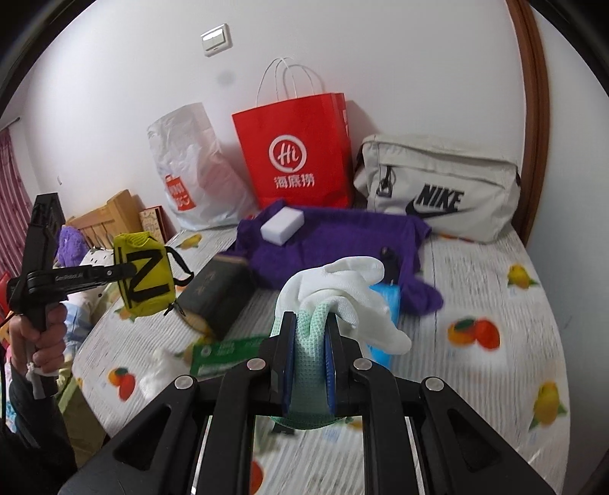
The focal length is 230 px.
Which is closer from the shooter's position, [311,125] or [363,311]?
[363,311]

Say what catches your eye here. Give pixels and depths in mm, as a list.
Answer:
- fuzzy purple towel [335, 244]: 444 mm
- waffle-knit white-and-mint cloth [335, 289]: 131 mm

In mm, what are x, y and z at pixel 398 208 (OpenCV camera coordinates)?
(174, -100, 430)

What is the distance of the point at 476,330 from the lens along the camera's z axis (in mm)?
249

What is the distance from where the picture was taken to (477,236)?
0.375 m

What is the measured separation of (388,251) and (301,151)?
26.7 centimetres

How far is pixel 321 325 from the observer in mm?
106

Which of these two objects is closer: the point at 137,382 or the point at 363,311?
the point at 363,311

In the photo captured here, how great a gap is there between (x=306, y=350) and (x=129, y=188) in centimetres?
116.4

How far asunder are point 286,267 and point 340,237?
12.8cm

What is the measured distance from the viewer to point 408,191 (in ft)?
1.313

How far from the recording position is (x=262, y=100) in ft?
1.632

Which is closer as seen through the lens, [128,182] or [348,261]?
[348,261]

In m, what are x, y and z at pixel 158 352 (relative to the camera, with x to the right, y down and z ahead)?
(-0.248, 0.153, 0.303)

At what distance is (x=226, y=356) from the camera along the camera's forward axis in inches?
11.39

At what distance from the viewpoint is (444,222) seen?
0.391 meters

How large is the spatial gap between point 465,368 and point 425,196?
303 mm

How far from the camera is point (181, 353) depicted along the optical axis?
0.302 m
